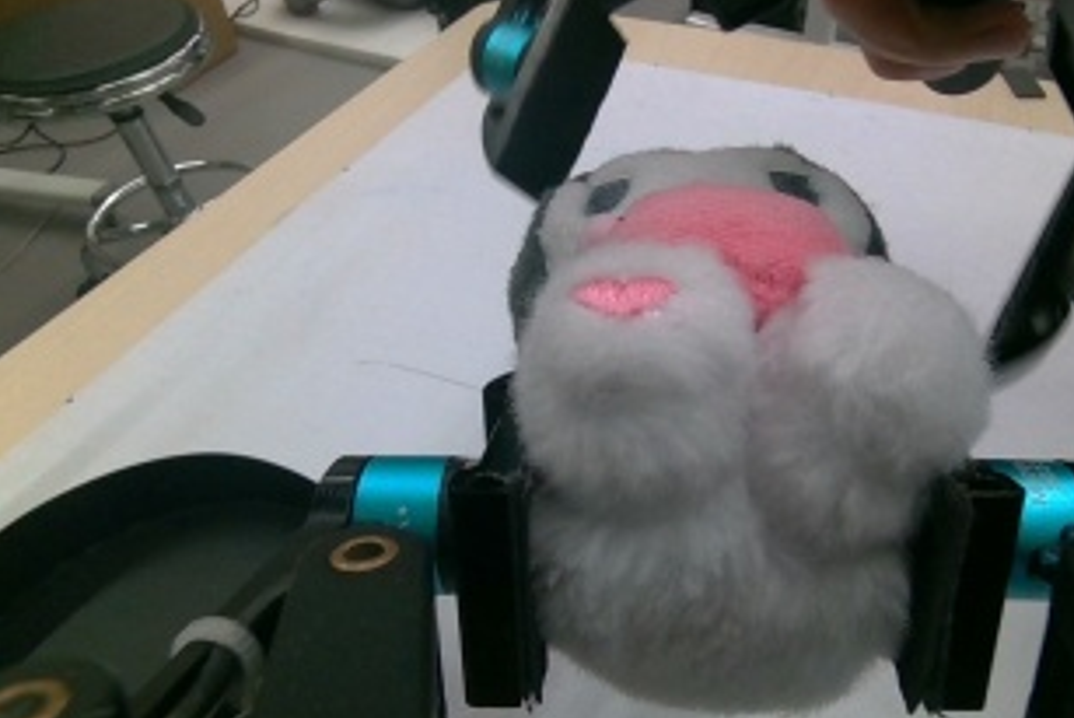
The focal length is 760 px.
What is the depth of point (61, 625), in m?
0.264
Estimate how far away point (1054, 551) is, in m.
0.082
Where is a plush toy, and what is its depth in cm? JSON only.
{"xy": [725, 443], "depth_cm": 6.7}
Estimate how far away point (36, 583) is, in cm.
27.0
